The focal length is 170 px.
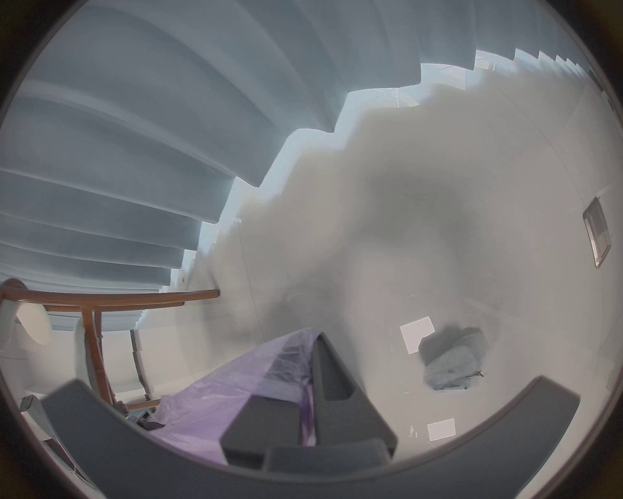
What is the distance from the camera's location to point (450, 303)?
0.701 ft

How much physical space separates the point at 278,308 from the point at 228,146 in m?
0.372

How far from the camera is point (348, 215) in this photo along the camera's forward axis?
0.321 meters

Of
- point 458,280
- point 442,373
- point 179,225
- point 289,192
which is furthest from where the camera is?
point 179,225

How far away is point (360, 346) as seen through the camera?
0.276 meters

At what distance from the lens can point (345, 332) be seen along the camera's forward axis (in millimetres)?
294

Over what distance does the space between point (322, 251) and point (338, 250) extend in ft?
0.114

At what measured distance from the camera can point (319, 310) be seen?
327mm

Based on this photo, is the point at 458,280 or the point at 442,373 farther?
the point at 458,280

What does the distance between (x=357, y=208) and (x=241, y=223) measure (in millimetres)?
344

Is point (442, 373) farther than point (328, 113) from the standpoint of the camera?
No

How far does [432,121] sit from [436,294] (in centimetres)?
34.1

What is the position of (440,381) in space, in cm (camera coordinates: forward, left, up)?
(14.7, -16.8, -16.8)

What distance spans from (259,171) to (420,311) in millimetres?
448

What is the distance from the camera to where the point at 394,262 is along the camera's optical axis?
269 millimetres

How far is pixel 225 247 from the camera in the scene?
20.11 inches

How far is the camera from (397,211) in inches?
10.82

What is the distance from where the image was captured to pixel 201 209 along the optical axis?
1.375 feet

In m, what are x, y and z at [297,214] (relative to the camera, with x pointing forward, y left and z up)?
(0.382, 0.029, 0.083)

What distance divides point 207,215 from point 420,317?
22.21 inches

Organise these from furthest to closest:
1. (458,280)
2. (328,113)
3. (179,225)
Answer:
1. (179,225)
2. (328,113)
3. (458,280)

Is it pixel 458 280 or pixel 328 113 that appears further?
pixel 328 113

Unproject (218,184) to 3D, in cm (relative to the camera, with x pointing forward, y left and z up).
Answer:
(43.5, 26.8, 19.3)
